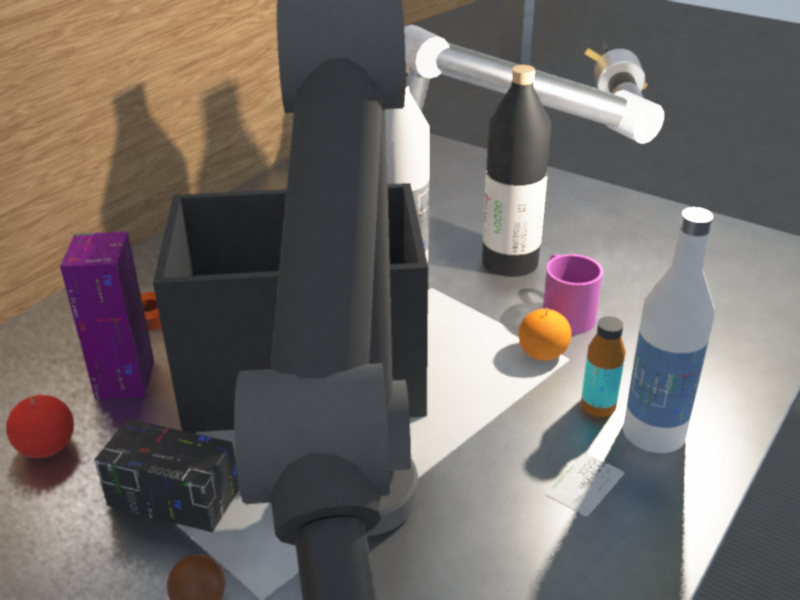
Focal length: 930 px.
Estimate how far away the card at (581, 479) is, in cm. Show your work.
Real size ≈ 5.3 cm
Edges: (568, 468), (602, 498)
Size in the image = √((602 - 568)² + (498 - 468)²) = 45 px
Distance = focal length × real size / size in the image = 930 × 5.3 / 45 = 109.5 cm
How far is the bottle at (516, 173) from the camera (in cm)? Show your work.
Real size ≈ 31.7 cm
Edges: (512, 276), (522, 65)
Size in the image = √((522 - 512)² + (276 - 65)²) = 211 px
Distance = focal length × real size / size in the image = 930 × 31.7 / 211 = 139.7 cm
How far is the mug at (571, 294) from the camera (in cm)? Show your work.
Real size ≈ 7.3 cm
Edges: (544, 290), (598, 298)
Size in the image = √((598 - 544)² + (298 - 290)²) = 55 px
Distance = focal length × real size / size in the image = 930 × 7.3 / 55 = 123.4 cm
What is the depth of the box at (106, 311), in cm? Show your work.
Real size ≈ 21.4 cm
Edges: (90, 233), (124, 397)
Size in the image = √((124 - 90)² + (397 - 233)²) = 167 px
Distance = focal length × real size / size in the image = 930 × 21.4 / 167 = 119.2 cm
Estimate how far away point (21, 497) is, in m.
1.046
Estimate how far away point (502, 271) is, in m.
1.403
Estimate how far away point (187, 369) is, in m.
1.071
